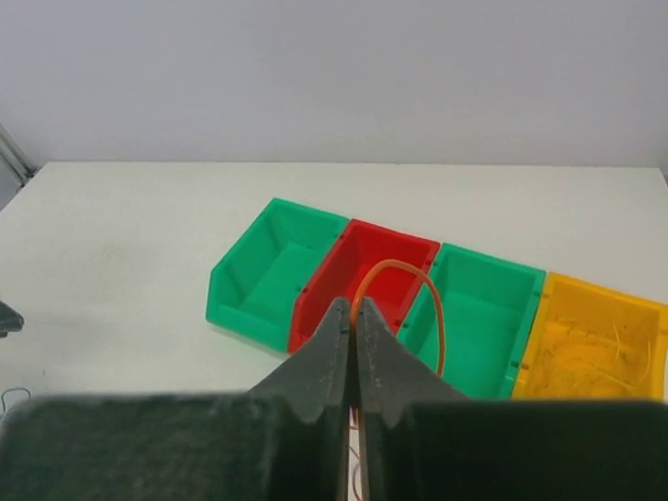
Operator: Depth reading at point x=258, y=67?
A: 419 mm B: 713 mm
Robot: B
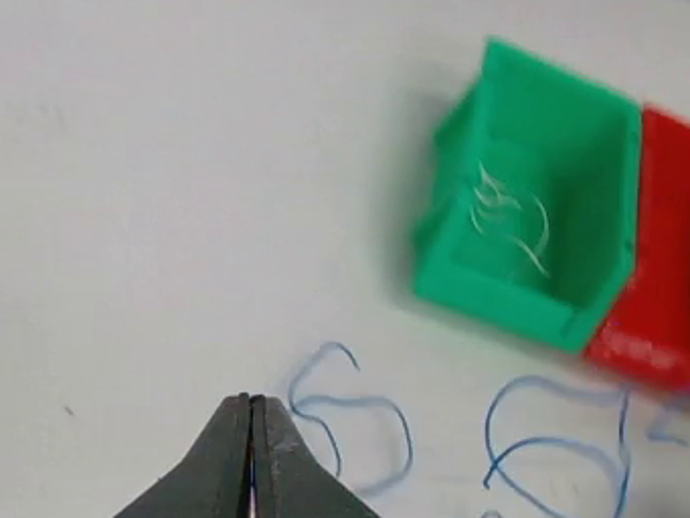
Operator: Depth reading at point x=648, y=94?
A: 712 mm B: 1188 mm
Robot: A
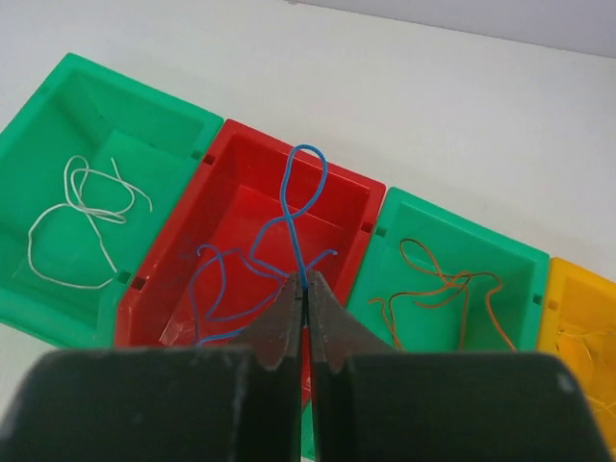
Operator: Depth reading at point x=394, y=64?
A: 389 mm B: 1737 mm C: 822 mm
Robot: A
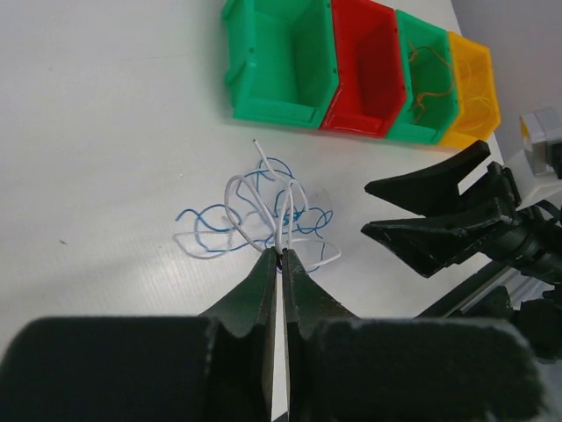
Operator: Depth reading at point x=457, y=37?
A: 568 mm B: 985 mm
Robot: A
